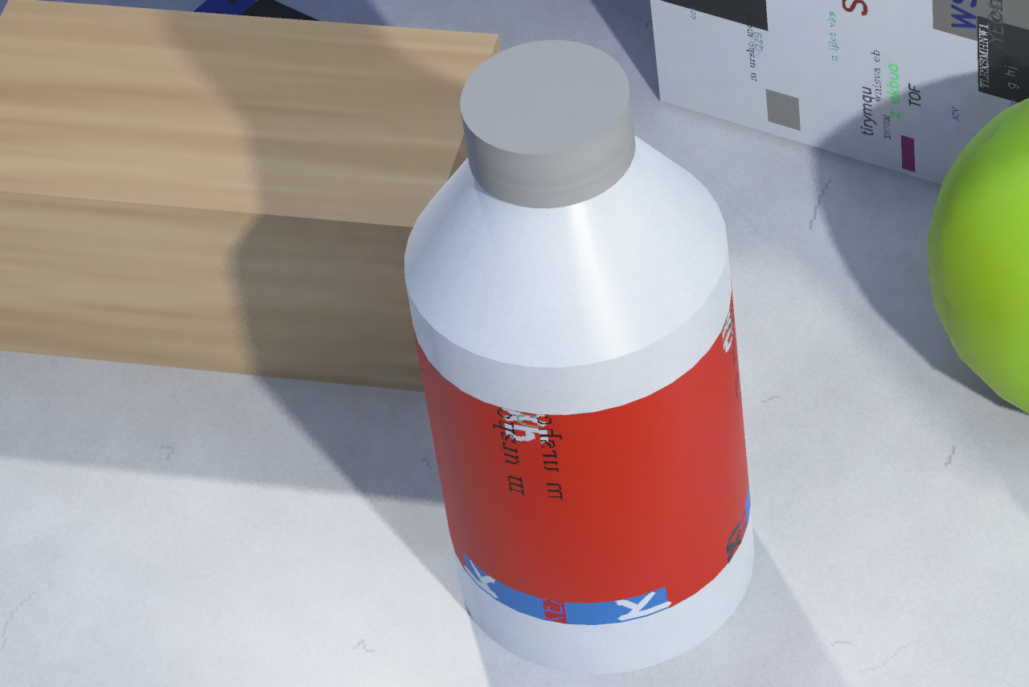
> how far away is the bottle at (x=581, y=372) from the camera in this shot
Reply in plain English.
The bottle at (x=581, y=372) appears at a camera distance of 64.4 cm.
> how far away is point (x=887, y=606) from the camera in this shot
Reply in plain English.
Point (x=887, y=606) appears at a camera distance of 70.8 cm.
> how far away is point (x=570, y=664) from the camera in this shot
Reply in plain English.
Point (x=570, y=664) appears at a camera distance of 70.3 cm.
